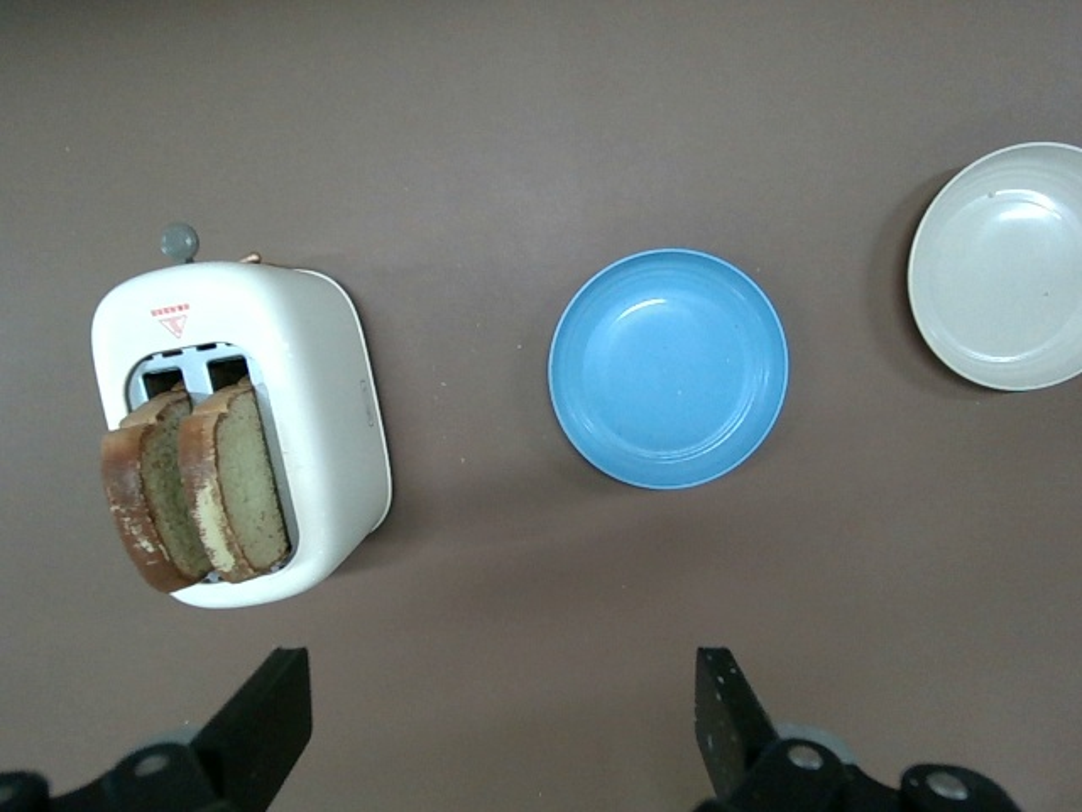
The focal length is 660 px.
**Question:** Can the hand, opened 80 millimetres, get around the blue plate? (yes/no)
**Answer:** no

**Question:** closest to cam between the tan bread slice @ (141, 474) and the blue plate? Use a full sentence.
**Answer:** In this photo, of the tan bread slice @ (141, 474) and the blue plate, the one closer to the camera is the tan bread slice.

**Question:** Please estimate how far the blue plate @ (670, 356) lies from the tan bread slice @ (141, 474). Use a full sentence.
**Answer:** The blue plate @ (670, 356) and the tan bread slice @ (141, 474) are 393 millimetres apart.

